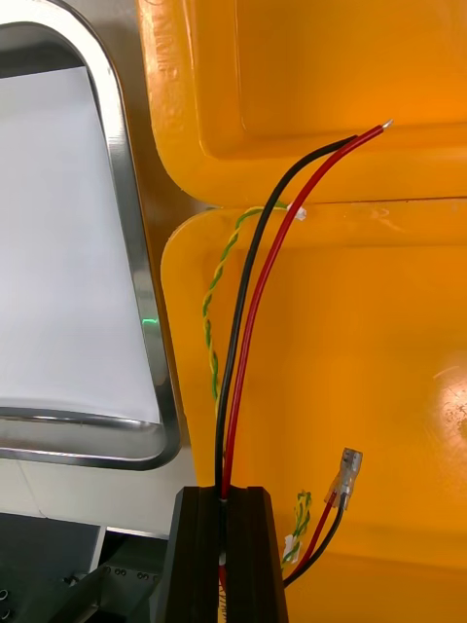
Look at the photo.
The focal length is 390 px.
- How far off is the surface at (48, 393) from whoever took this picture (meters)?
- 0.280 meters, roughly.
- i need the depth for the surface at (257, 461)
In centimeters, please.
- The depth is 27.3 centimeters.
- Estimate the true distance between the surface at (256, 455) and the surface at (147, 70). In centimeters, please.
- Estimated: 23.7 centimeters.
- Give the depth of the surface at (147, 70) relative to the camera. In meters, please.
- It's 0.119 meters away.
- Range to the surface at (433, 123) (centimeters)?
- 16.5 centimeters.
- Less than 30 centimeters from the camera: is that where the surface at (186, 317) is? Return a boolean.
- True
